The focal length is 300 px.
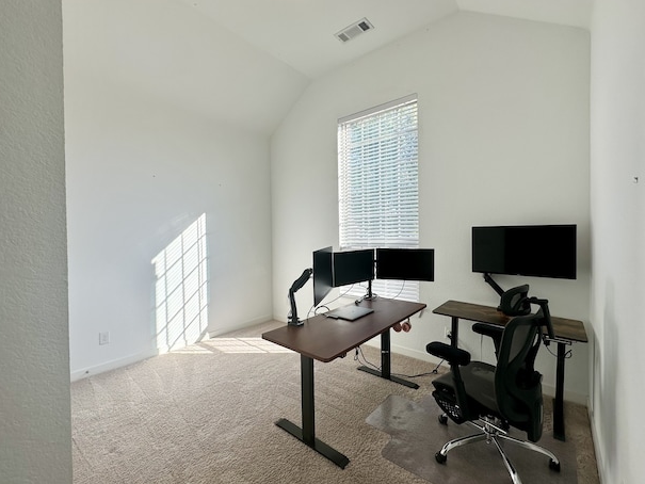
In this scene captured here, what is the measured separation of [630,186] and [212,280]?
13.2ft

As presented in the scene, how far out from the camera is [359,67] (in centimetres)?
364

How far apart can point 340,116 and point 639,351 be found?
353cm

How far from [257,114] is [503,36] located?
299 cm

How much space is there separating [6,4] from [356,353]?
352 cm

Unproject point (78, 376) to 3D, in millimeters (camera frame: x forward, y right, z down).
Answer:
(2974, -2394, 1320)

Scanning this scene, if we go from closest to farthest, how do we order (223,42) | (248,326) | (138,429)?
(138,429), (223,42), (248,326)

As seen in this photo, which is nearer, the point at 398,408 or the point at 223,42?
the point at 398,408

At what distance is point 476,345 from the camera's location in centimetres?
297

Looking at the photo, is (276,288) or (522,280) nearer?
(522,280)

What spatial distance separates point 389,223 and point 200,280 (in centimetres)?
253

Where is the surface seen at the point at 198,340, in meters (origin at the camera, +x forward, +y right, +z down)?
(3.97, -1.62, 1.29)

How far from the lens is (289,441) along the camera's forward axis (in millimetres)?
2105

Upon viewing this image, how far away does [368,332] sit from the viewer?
218 centimetres

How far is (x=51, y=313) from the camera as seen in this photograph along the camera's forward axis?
67 cm

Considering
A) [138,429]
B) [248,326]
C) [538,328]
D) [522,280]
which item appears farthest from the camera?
[248,326]

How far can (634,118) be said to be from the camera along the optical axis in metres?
1.13

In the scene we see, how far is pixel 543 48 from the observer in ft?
8.17

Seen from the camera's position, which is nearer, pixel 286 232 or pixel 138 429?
pixel 138 429

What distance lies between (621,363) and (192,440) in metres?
2.51

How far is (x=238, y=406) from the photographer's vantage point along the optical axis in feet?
8.30

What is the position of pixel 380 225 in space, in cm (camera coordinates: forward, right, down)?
(362, 69, -20)

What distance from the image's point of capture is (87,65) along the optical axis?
9.43 ft
